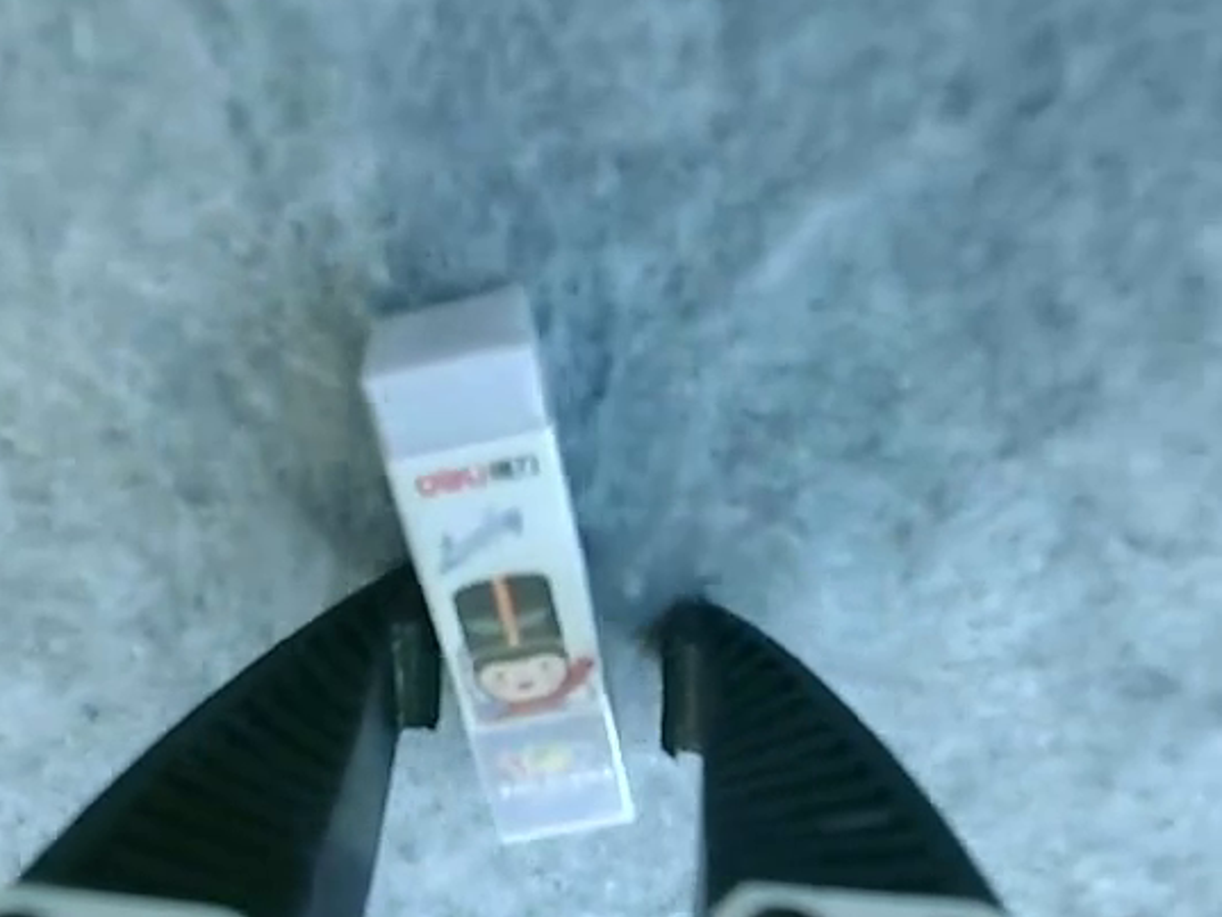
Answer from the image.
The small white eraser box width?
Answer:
Roughly 0.7 inches.
